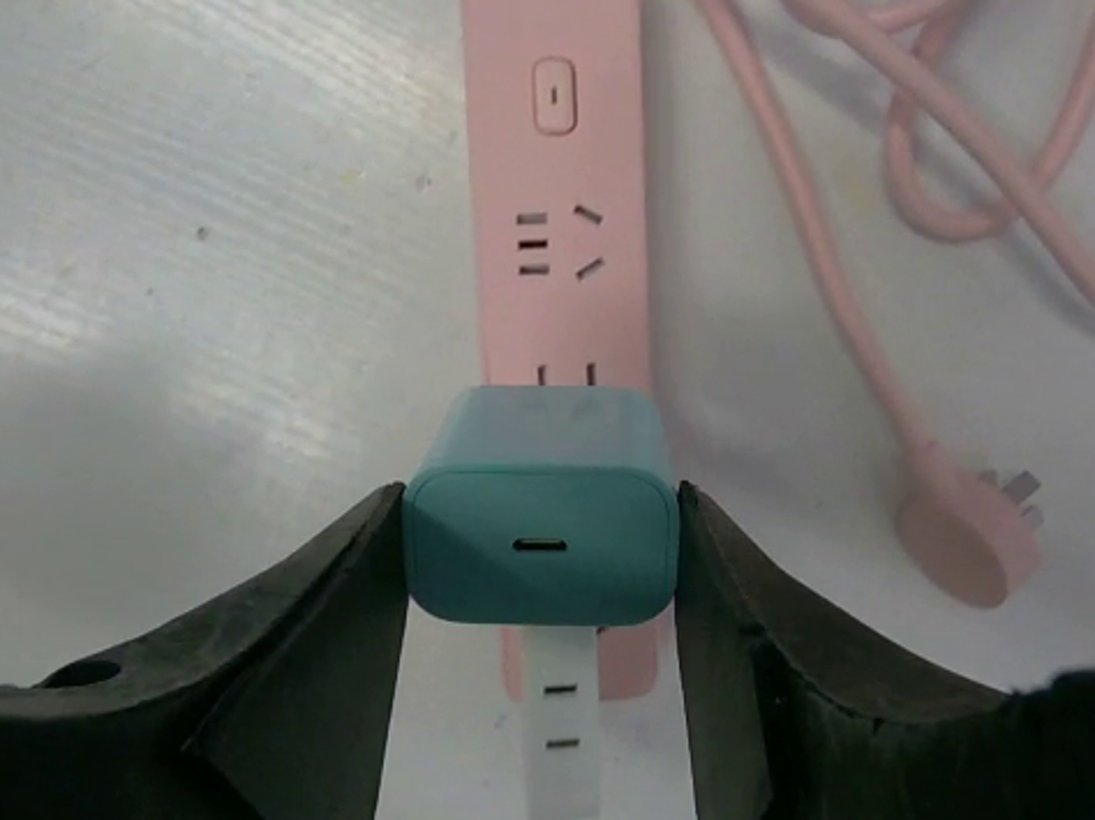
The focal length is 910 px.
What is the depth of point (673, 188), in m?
0.257
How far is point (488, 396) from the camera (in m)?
0.173
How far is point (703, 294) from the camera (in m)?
0.263
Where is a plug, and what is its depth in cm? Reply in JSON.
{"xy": [966, 530], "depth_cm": 24.8}
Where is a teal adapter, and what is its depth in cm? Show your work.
Position in the image: (541, 502)
Endpoints: (405, 505), (675, 505)
Size in pixels = 675 - 405 = 270 px
Actual size ≈ 4.0 cm
Distance from the camera = focal length · actual size / size in pixels = 910 · 4.0 / 270 = 13.5 cm
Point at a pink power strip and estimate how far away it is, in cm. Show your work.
Position in the image: (550, 5)
Endpoints: (473, 167), (644, 161)
Size in pixels = √((644 - 473)² + (167 - 161)²) = 171 px
Actual size ≈ 4.3 cm
Distance from the camera = focal length · actual size / size in pixels = 910 · 4.3 / 171 = 22.9 cm
